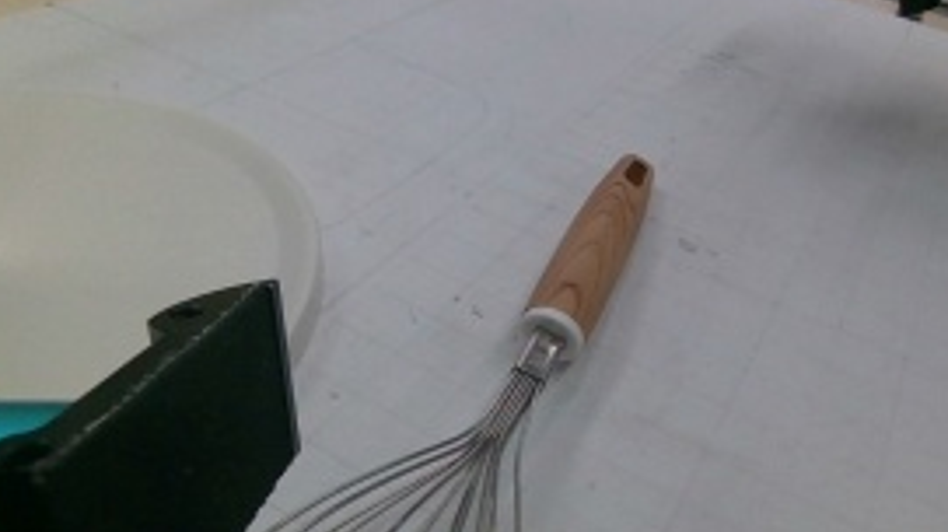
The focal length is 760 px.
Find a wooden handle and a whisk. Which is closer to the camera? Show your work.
Wooden handle: at (592, 250), depth ≈ 25.4 cm
Whisk: at (407, 526), depth ≈ 18.8 cm
Depths: 18.8 < 25.4
Closer to the camera: whisk
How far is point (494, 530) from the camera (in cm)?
19.1
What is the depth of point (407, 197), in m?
0.296
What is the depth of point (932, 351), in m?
0.276
